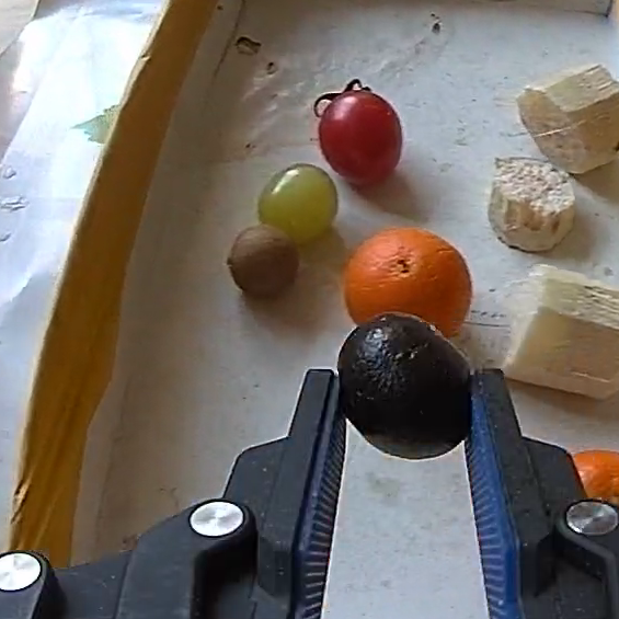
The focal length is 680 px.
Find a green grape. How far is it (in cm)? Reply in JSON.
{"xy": [298, 203], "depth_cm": 19.6}
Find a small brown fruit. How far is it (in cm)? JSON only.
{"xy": [261, 262], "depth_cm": 18.3}
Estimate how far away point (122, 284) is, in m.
0.17
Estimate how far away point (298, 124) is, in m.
0.24
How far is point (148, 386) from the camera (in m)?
0.17
